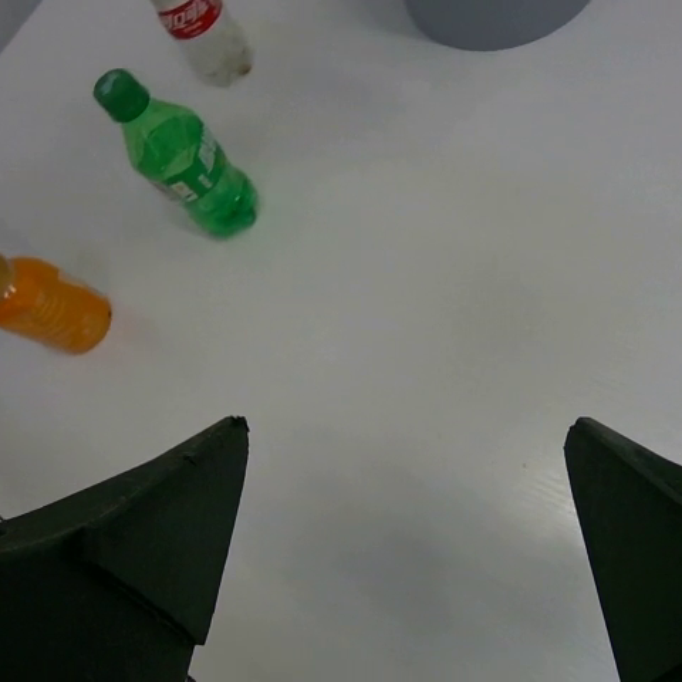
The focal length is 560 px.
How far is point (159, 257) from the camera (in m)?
0.52
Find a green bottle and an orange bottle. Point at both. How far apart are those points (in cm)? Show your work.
Green bottle: at (171, 145), depth ~ 40.6 cm
Orange bottle: at (26, 297), depth ~ 43.5 cm
Difference in the image plane ~ 16.7 cm
Depth difference = 43.5 - 40.6 = 2.9 cm
Total distance = sqrt(difference in the image plane**2 + depth difference**2) = sqrt(16.7**2 + 2.9**2) = 16.9 cm
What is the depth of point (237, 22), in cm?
60.1
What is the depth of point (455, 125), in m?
0.49
